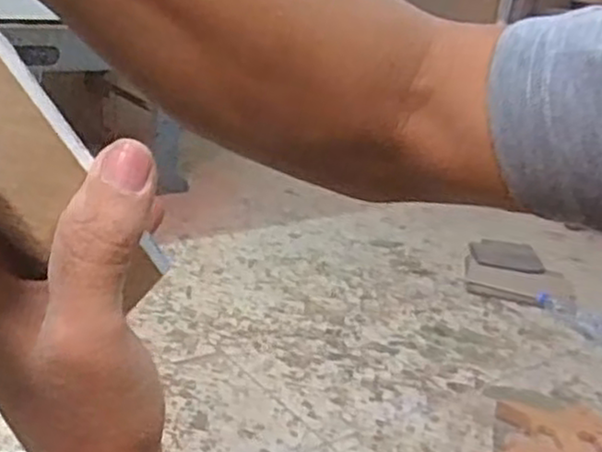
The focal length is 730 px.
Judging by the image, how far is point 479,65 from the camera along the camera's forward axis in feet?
0.974

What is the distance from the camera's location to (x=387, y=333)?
204.5 centimetres

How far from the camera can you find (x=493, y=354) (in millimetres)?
2026

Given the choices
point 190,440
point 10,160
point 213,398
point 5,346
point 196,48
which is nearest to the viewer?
point 10,160

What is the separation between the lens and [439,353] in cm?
198.6

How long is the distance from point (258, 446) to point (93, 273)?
139.3cm

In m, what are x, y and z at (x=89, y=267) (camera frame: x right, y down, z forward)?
(-0.062, 0.012, 0.207)

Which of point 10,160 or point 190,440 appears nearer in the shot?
point 10,160

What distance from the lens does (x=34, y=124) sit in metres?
0.207

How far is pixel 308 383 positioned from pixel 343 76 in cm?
153.4

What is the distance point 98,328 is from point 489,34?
0.636 feet

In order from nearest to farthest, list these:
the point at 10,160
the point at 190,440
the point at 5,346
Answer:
the point at 10,160 → the point at 5,346 → the point at 190,440

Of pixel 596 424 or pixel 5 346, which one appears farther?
pixel 596 424

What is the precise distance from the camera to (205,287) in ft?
6.969

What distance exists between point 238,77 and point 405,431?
1.475 m

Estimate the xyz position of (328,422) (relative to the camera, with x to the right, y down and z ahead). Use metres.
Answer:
(0.051, 0.427, 1.636)

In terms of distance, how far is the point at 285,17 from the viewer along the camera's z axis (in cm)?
27.2

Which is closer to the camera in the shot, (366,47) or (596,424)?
(366,47)

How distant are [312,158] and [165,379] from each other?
1.403 m

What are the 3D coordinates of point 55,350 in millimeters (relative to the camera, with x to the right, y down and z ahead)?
(-72, 37, 207)

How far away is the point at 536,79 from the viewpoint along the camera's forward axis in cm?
27.9

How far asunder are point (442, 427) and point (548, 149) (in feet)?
4.927

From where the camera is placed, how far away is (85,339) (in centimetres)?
20.7
